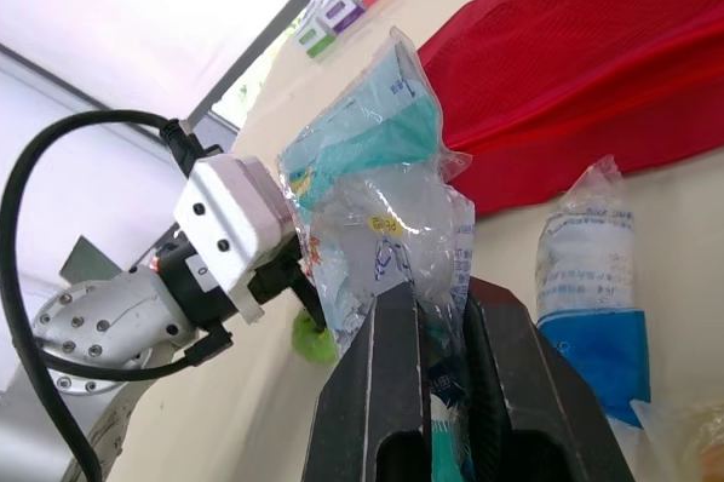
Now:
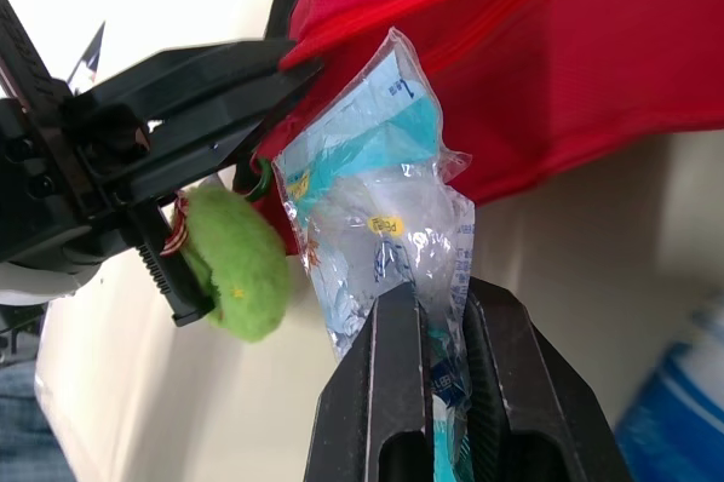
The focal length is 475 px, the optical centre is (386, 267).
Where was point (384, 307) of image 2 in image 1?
on the gripper
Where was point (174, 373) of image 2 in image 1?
[233, 457]
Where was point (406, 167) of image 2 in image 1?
moved
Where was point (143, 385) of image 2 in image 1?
[198, 476]
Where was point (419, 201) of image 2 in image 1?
moved
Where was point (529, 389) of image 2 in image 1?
on the gripper
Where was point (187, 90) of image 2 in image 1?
hidden
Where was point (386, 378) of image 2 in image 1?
on the gripper
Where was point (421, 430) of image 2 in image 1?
on the gripper
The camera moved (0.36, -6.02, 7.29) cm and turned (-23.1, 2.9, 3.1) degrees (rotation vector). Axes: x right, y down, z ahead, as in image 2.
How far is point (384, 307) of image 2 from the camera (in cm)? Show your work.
In image 1: it moves with the camera, so can't triangulate
Estimated depth: about 8.1 cm
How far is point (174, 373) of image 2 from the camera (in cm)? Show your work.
In image 1: (233, 457)
Lens distortion: small
Corrected for the turn = (233, 457) rotated by (23.1, -2.9, -3.1) degrees = (223, 266)
Parallax in y = 266 - 373 = -107 px
Pixels from centre = 266 - 267 = -1 px
Depth = (focal length * move down - pixels from centre * move ahead) / parallax = (475 * (-6.02) - (-1) * 7.29) / (-107) = (-2859.5 - (-7.29)) / (-107) = -2852.21 / (-107) = 26.7 cm
